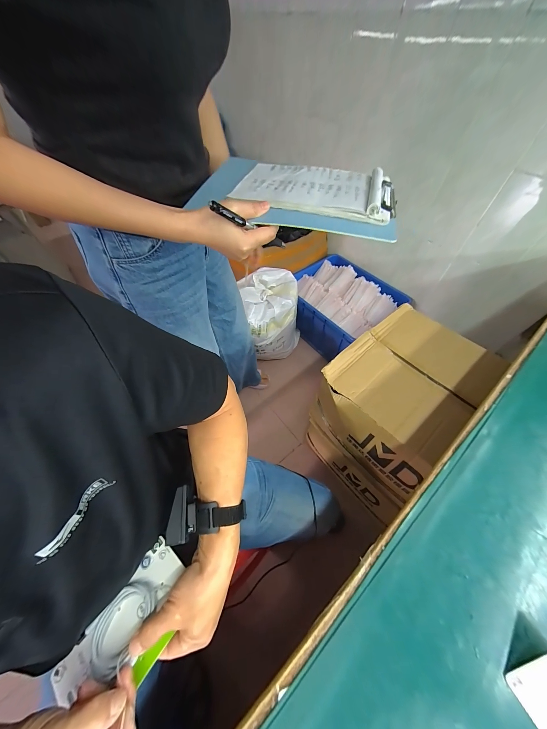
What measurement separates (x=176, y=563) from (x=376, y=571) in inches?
10.49

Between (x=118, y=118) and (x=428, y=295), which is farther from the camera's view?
(x=428, y=295)

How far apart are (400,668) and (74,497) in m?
0.365

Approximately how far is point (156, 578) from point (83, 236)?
0.566m

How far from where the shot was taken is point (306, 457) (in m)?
1.148

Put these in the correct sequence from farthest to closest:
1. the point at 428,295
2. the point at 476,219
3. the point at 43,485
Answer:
1. the point at 428,295
2. the point at 476,219
3. the point at 43,485

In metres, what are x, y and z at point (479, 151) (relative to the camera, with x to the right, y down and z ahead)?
(0.733, -0.761, 0.849)

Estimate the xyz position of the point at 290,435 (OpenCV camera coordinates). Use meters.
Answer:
(0.087, 0.356, 1.193)

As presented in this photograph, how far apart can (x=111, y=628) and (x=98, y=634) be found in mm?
15

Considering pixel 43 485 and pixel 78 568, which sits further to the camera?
pixel 78 568

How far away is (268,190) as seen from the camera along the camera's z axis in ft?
1.246

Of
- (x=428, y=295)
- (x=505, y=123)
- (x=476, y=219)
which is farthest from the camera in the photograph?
(x=428, y=295)

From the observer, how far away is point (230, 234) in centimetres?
32.0

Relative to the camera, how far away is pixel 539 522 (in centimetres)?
32.4

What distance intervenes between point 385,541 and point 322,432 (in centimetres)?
53.6

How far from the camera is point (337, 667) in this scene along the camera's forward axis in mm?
251

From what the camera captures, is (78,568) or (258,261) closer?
(78,568)

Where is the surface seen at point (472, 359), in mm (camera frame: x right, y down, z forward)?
(551, -15, 660)

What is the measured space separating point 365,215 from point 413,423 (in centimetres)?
47.4

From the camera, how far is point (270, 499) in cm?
51.4

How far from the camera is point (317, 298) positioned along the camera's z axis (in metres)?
1.403

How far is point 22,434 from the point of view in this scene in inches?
5.42

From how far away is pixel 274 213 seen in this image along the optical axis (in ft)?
1.132
